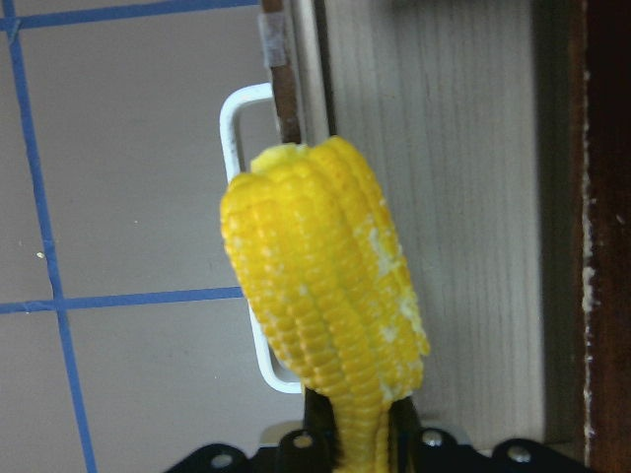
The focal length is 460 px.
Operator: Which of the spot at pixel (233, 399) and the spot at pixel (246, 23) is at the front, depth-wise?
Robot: the spot at pixel (246, 23)
